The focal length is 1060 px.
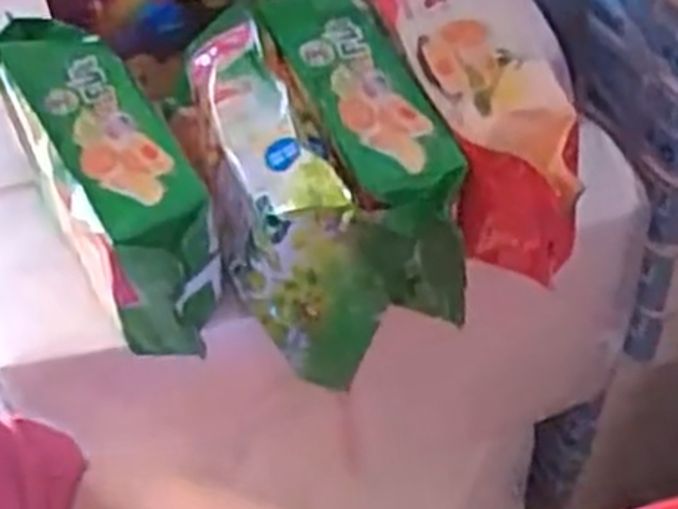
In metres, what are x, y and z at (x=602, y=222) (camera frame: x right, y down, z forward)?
(0.189, -0.023, 0.753)

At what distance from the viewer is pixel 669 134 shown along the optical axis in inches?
35.19

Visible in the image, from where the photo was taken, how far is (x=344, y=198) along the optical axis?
0.611m

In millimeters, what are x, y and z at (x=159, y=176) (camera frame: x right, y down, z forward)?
(-107, -47, 649)

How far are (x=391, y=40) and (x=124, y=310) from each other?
25.6 centimetres

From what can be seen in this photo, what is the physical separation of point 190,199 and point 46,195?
160 mm

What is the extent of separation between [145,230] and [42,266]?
0.161 metres

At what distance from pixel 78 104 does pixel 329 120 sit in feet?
0.537

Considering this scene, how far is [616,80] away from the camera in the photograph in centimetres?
91.1

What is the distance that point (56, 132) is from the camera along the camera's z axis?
0.696m

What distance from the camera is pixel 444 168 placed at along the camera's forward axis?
636mm

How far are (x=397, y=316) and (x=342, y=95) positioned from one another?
0.754 feet

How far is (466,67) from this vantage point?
2.226 ft

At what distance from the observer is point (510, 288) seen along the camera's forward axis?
815mm

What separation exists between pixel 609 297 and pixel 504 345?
0.093m

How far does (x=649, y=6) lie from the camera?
2.740ft

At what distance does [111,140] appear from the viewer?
2.210 feet

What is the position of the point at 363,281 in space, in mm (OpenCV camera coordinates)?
(16, 17, 658)
